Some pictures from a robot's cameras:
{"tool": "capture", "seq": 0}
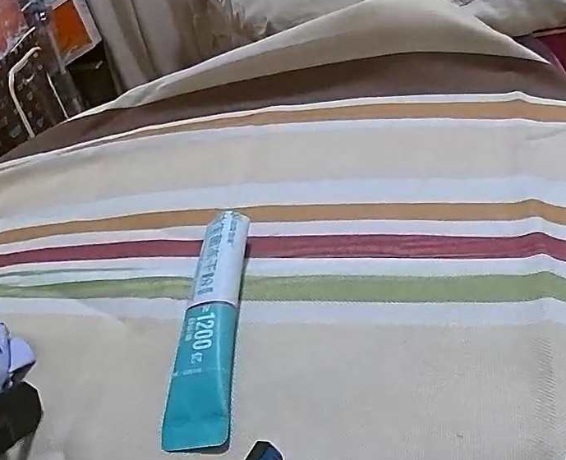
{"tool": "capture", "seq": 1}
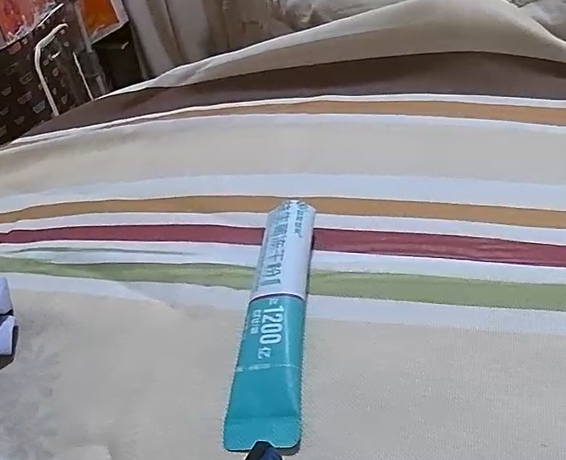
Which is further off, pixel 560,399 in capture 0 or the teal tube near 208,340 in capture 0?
teal tube near 208,340 in capture 0
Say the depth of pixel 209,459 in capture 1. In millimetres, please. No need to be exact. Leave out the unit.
132
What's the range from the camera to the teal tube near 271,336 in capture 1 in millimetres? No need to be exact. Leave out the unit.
152
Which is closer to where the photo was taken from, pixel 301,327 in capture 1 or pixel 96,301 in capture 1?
pixel 301,327 in capture 1
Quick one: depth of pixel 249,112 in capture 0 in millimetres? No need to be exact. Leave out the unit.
303
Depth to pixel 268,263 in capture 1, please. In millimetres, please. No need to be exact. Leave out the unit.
174
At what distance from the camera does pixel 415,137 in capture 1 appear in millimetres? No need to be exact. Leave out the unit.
235
